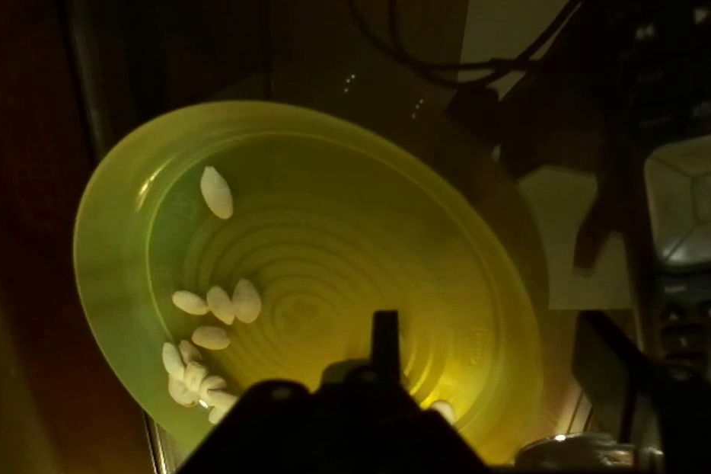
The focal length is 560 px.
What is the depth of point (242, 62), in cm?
19.1
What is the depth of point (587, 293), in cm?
19.6
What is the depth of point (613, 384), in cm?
14.2
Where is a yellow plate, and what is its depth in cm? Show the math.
Position in the image: (352, 235)
Endpoints: (75, 268), (525, 289)
Span in the image = √((525 - 75)² + (289 - 268)²) = 450 px
Real span ≈ 17.0 cm
Distance = focal length · real span / span in the image = 560 · 17.0 / 450 = 21.2 cm
